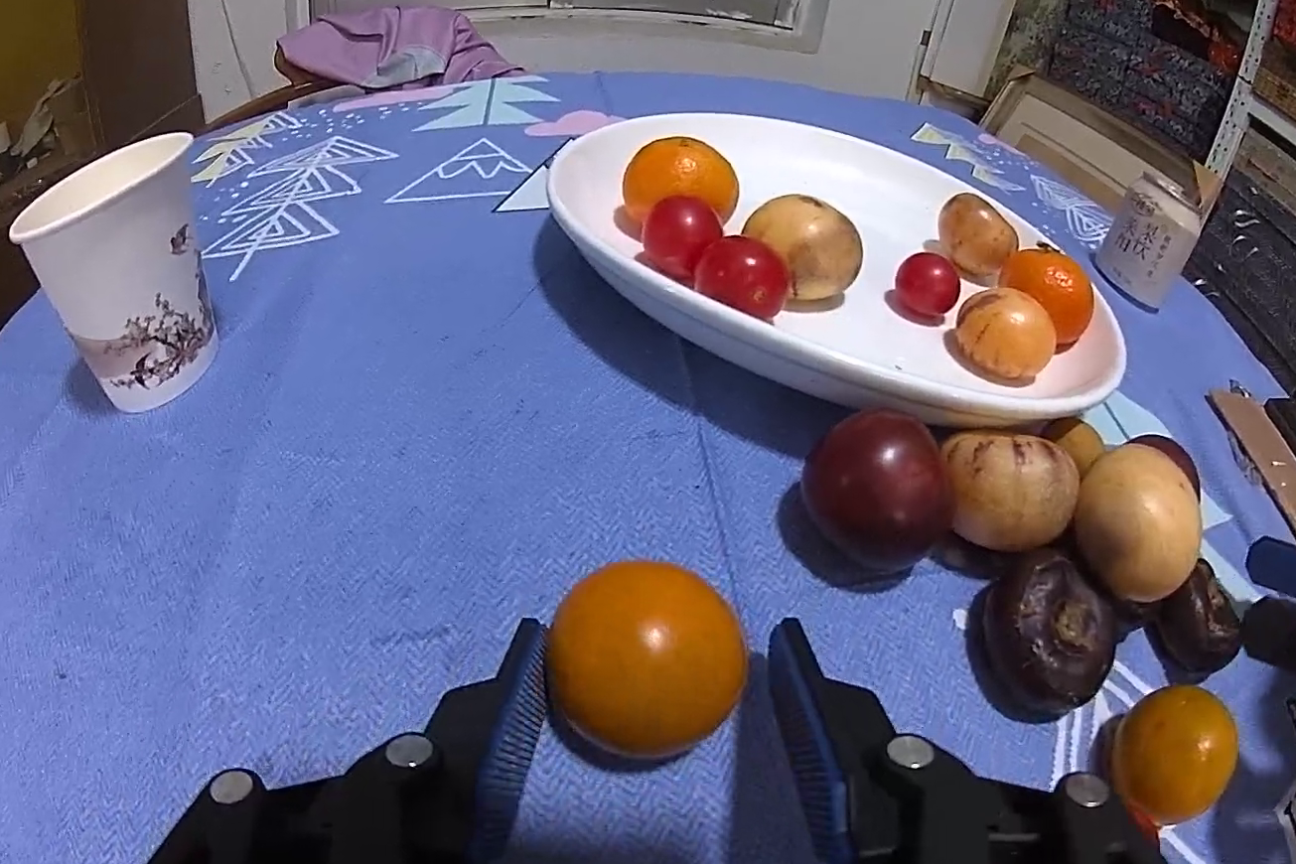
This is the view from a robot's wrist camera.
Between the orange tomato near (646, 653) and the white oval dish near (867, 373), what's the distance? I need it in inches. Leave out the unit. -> 3.6
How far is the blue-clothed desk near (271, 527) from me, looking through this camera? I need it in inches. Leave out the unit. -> 5.4
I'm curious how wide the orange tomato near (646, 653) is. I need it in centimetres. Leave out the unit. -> 3.6
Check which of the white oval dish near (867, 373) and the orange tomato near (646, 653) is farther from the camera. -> white oval dish
